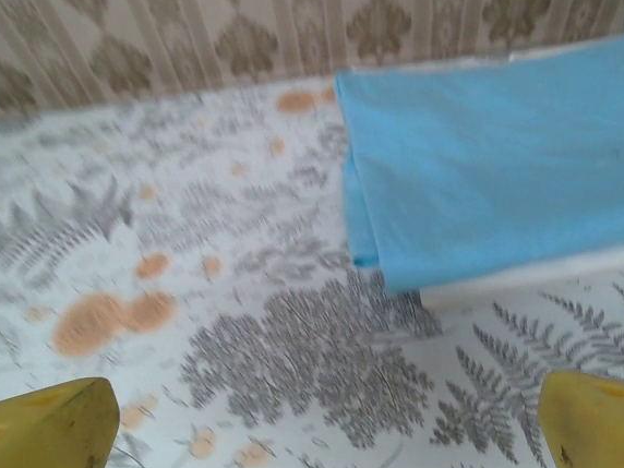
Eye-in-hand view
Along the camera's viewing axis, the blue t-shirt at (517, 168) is 26.6 cm out.
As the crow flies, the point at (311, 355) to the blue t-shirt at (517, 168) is 17.3 cm.
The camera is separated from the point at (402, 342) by 24.5 cm.
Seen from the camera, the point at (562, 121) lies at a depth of 28.8 cm.
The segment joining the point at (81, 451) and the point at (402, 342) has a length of 19.0 cm.
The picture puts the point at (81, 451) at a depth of 8.3 cm.
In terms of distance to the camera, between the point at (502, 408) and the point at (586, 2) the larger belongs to the point at (586, 2).
